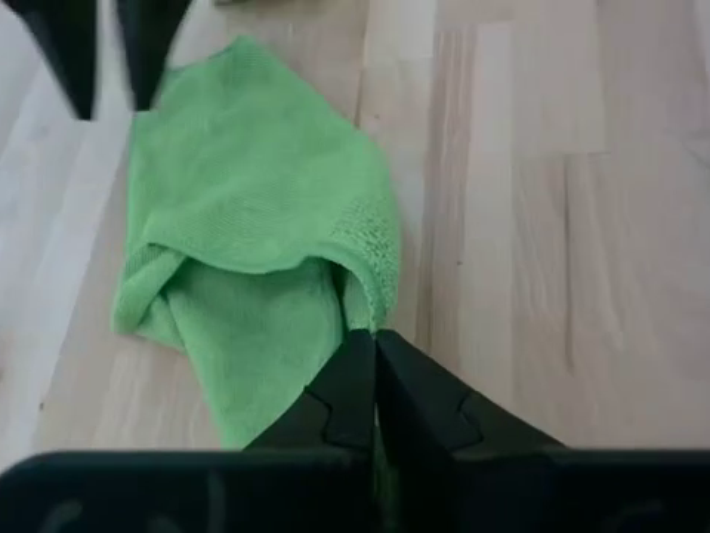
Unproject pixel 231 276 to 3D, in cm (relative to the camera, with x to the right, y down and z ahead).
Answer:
(-7.0, 0.5, 26.6)

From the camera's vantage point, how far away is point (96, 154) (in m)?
0.367

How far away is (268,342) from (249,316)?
0.019 metres

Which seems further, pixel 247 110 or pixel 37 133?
pixel 37 133

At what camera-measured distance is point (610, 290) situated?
0.227 m

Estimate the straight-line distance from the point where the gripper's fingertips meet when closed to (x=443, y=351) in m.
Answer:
0.135

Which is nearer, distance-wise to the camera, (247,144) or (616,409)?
(616,409)

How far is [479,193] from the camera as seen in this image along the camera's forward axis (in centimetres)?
26.3

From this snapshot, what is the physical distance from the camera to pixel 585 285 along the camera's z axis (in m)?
0.231

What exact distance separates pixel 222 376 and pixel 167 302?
2.31 inches

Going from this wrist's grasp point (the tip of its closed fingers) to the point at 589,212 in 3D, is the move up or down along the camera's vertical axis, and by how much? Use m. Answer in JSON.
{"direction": "up", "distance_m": 0.047}

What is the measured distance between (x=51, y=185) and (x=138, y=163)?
11.6 centimetres

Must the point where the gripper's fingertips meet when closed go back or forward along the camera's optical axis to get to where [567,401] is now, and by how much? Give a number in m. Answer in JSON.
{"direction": "forward", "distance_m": 0.104}

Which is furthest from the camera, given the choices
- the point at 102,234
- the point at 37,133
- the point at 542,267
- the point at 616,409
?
the point at 37,133

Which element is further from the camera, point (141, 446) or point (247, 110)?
point (247, 110)

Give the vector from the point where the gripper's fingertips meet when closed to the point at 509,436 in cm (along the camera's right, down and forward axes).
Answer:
(1.5, 0.1, -4.8)

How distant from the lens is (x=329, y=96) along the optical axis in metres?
0.319

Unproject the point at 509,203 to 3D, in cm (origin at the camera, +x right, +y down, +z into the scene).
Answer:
(8.1, -3.3, 25.6)

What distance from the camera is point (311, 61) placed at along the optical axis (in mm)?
337

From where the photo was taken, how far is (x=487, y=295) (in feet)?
0.792

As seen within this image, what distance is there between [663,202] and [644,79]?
7.4 cm

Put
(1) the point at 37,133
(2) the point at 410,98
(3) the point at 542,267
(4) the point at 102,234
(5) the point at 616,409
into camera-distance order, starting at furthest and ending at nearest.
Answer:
(1) the point at 37,133 → (4) the point at 102,234 → (2) the point at 410,98 → (3) the point at 542,267 → (5) the point at 616,409

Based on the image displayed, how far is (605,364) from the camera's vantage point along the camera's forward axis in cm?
21.5

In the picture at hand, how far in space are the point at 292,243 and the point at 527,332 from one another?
12.5 centimetres

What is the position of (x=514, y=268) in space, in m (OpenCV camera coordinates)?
(0.079, 0.001, 0.243)

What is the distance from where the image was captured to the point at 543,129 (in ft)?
0.874

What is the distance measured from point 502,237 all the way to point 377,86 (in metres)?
0.133
